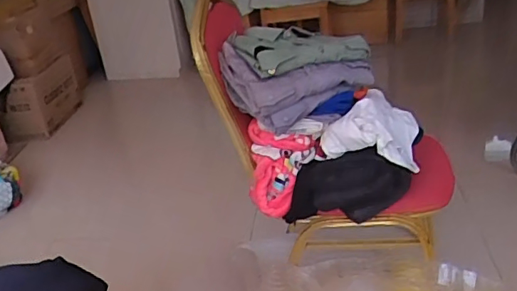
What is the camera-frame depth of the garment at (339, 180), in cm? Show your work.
Opposite edges: (294, 185), (410, 184)
True size parallel to the image plane: about 27.1 cm
Size in the image = sqrt((410 - 294)^2 + (185 - 184)^2) = 116 px
Focal length: about 520 px
Depth = focal length * true size / size in the image = 520 * 27.1 / 116 = 121.5 cm
